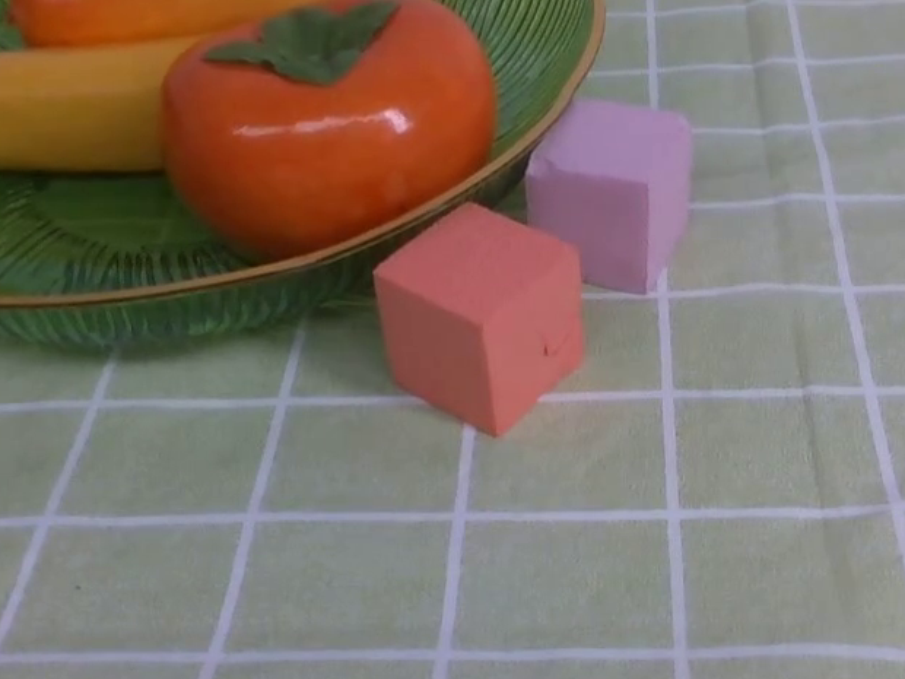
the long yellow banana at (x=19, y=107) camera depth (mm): 375
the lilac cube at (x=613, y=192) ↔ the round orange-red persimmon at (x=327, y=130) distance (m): 0.072
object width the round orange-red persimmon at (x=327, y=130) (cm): 8.5
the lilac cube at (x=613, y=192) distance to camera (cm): 33.1
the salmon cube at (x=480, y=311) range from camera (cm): 29.3
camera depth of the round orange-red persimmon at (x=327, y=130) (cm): 31.6
